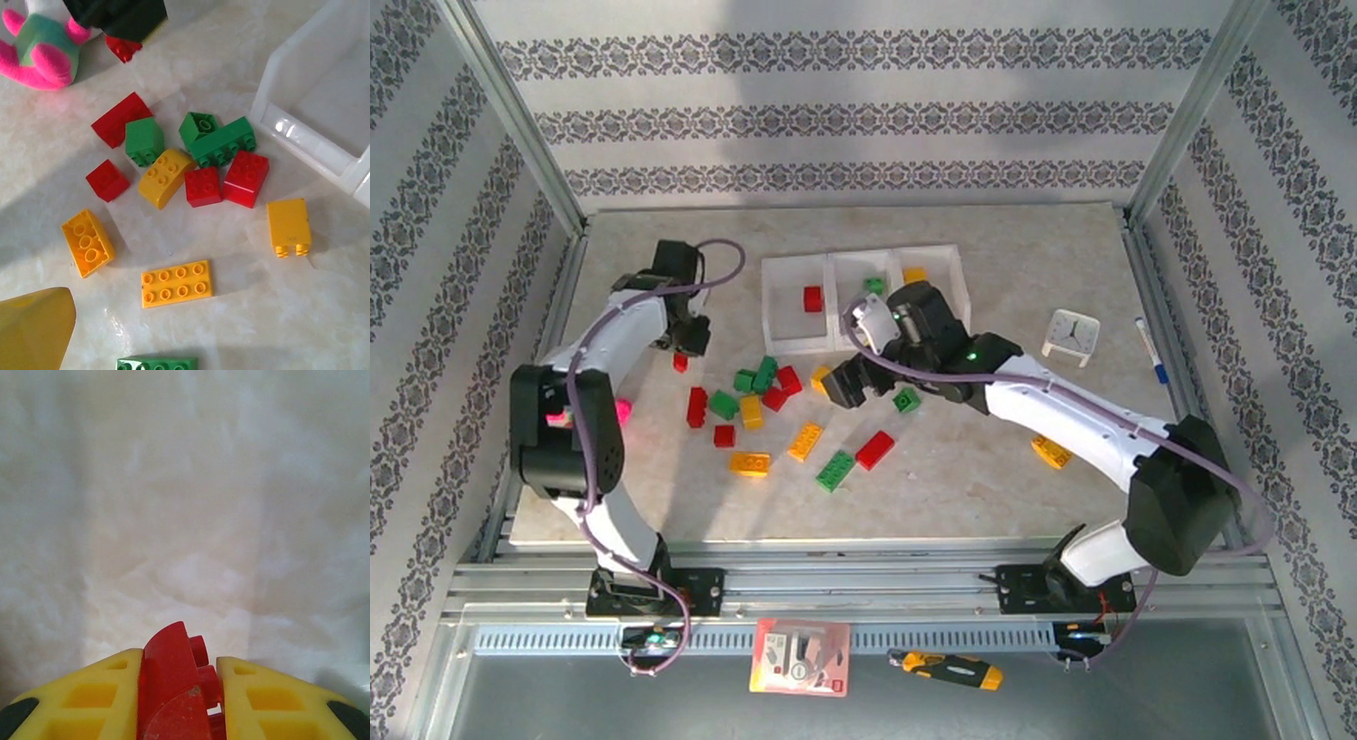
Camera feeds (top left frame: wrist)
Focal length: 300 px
| gripper approach distance the yellow brick at (290, 226) | 14.0 cm |
| the pink-green plush toy at (37, 46) position wrt fingertips | Left 21.8 cm, up 6.9 cm, forward 32.6 cm |
| the flat yellow lego at (177, 282) ahead of fingertips along the gripper's pointing direction | 13.8 cm |
| the flat yellow lego at (177, 282) left-right offset from the gripper axis | Left 4.0 cm |
| lateral correction for the yellow brick at (290, 226) | Right |
